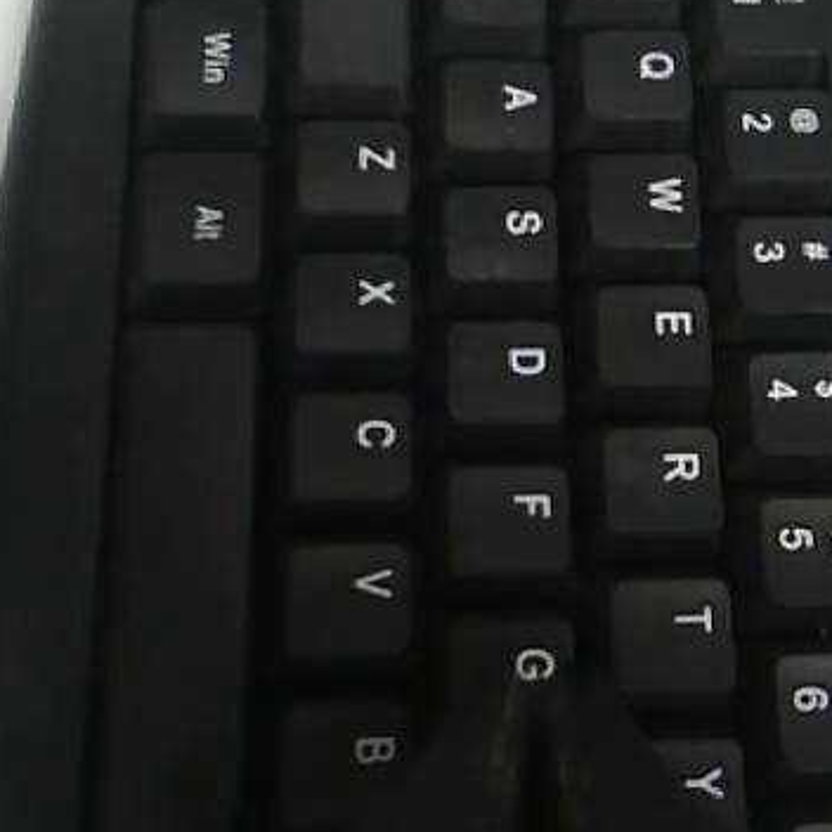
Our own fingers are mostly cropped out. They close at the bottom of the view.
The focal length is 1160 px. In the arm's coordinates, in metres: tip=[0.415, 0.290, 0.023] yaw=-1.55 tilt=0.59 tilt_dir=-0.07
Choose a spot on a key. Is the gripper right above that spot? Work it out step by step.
Key: at (202, 43)
Going straight down, the gripper lands at: (524, 806)
Offset right in the image ≈ -0.044 m
Offset up in the image ≈ 0.097 m
Image right, in the arm's axes = (cos(yaw), sin(yaw)) = (cos(-1.55), sin(-1.55)) = (0.021, -1.000)
Image up, in the arm's axes = (-sin(yaw), cos(yaw)) = (1.000, 0.021)
Move = offset right × image right + offset up × image up = -0.044 × (0.021, -1.000) + 0.097 × (1.000, 0.021) = (0.096, 0.046) m
Target = tip + move = (0.415, 0.290) + (0.096, 0.046) = (0.511, 0.336) m
Distance to move = √(0.096² + 0.046²) = 0.106 m
Lined up (within 0.02 m)? 0.106 ≥ 0.02, so no
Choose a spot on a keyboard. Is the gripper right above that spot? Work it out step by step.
Keyboard: at (464, 327)
Going straight down, the gripper lands at: (524, 806)
Offset right in the image ≈ -0.009 m
Offset up in the image ≈ 0.057 m
Image right, in the arm's axes = (cos(yaw), sin(yaw)) = (cos(-1.55), sin(-1.55)) = (0.021, -1.000)
Image up, in the arm's axes = (-sin(yaw), cos(yaw)) = (1.000, 0.021)
Move = offset right × image right + offset up × image up = -0.009 × (0.021, -1.000) + 0.057 × (1.000, 0.021) = (0.057, 0.010) m
Target = tip + move = (0.415, 0.290) + (0.057, 0.010) = (0.472, 0.300) m
Distance to move = √(0.057² + 0.010²) = 0.058 m
Lined up (within 0.02 m)? 0.058 ≥ 0.02, so no
